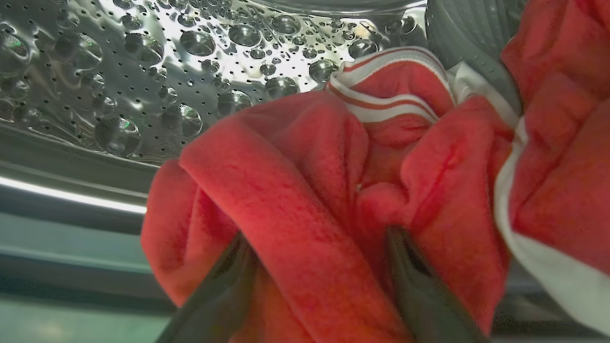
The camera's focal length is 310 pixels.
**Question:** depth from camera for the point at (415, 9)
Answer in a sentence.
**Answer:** The camera is separated from the point at (415, 9) by 27.1 cm.

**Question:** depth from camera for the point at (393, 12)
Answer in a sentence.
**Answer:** The camera is separated from the point at (393, 12) by 27.5 cm.

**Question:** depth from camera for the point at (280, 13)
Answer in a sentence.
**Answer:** The camera is separated from the point at (280, 13) by 28.2 cm.

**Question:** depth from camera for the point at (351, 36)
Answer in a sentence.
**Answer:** The camera is separated from the point at (351, 36) by 27.6 cm.

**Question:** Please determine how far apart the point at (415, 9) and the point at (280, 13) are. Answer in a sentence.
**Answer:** The point at (280, 13) lies at a distance from the point at (415, 9) of about 11.5 cm.

